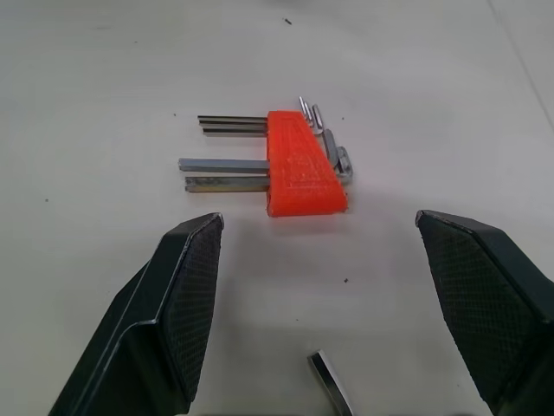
Q1. Tell me the distance between the camera and the holder at [298, 165]. I need it in cm.
A1. approx. 12.0cm

Q2. Depth-wise, which is further back, pixel [252, 145] or pixel [491, 14]?
A2. pixel [491, 14]

Q3. Determine the distance from the holder at [298, 165] to pixel [448, 314]. I need it in cm.
A3. approx. 6.5cm

Q4. Guess how far pixel [448, 314] is from the lens. I need it in cm.
A4. approx. 8.4cm

Q5. how far is pixel [195, 176] from pixel [491, 14] in real life
I need it in cm.
A5. approx. 22.6cm

Q6. How far is pixel [189, 287] from me, looking through this camera (cm)?
A6. approx. 7.0cm

Q7. So how far away from us is pixel [195, 176] in this picture (cm)?
A7. approx. 11.6cm

